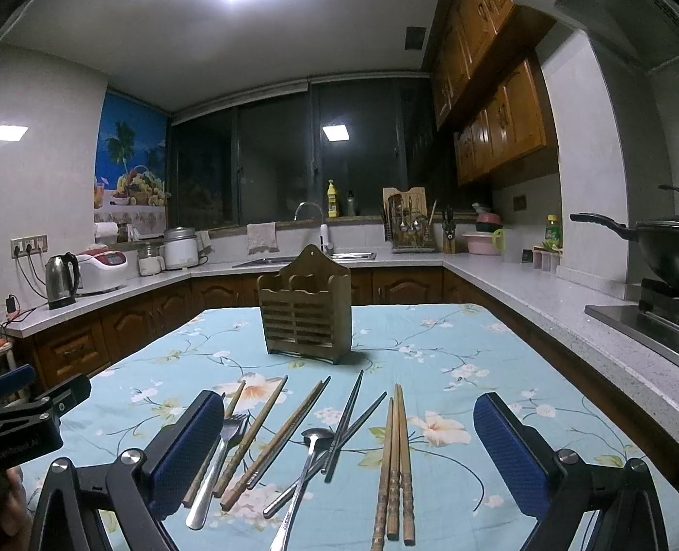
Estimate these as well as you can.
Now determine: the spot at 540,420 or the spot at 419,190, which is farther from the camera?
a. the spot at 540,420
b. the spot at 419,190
b. the spot at 419,190
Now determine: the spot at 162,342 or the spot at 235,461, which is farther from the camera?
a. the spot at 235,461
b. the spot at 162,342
b. the spot at 162,342
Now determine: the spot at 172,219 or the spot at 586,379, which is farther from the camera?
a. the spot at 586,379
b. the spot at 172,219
b. the spot at 172,219
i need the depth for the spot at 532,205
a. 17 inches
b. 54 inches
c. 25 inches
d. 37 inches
b. 54 inches
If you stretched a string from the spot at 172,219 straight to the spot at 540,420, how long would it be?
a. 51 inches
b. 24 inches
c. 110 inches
c. 110 inches
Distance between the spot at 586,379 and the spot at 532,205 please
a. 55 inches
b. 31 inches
a. 55 inches
